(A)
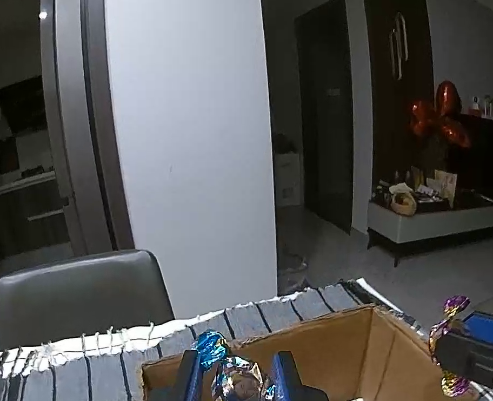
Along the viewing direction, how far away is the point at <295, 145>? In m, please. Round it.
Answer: 3.6
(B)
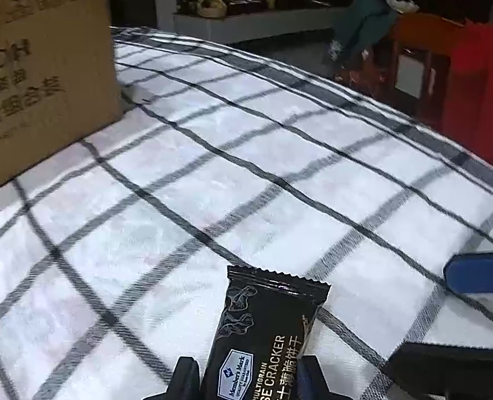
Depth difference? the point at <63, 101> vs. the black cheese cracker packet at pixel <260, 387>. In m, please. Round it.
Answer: 0.1
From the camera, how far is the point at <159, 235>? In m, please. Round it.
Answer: 0.2
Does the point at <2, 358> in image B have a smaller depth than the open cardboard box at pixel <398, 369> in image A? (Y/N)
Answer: Y
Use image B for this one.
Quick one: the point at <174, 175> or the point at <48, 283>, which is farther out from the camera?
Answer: point at <174, 175>
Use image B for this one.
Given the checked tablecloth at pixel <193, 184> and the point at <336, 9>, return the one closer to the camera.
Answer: checked tablecloth at pixel <193, 184>
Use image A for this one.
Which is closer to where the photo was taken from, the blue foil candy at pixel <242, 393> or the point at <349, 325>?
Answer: blue foil candy at pixel <242, 393>
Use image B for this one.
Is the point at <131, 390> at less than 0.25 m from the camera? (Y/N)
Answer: Y
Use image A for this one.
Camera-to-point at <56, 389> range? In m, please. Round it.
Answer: 0.4
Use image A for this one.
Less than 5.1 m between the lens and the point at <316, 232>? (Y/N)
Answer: Y
